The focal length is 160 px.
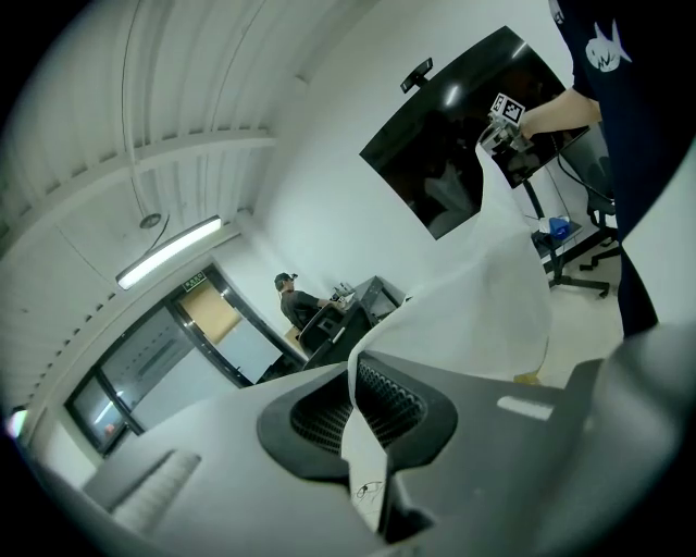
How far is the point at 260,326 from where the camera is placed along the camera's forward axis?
7.830ft

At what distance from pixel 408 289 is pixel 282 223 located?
1.85m

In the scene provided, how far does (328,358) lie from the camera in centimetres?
76.1

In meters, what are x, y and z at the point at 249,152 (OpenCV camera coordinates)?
(-1.163, -1.435, 1.458)

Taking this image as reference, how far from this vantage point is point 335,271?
2.16 metres

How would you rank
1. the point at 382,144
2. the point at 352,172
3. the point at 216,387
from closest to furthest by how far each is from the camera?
the point at 382,144
the point at 352,172
the point at 216,387

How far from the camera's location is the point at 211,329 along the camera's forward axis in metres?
1.93

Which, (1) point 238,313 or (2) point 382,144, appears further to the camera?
(1) point 238,313

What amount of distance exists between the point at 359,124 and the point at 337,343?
1.65m

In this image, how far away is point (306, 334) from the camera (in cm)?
78.9

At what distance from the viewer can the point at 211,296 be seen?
6.837 feet

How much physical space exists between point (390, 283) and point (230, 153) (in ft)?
7.55

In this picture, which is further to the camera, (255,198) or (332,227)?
(255,198)

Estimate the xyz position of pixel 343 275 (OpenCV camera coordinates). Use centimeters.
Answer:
(-8.8, -0.6, 213.6)

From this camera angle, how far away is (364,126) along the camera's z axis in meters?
1.08

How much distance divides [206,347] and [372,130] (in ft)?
10.52

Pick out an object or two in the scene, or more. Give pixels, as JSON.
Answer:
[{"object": "cloth", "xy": [479, 284]}]

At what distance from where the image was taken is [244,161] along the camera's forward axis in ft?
4.95
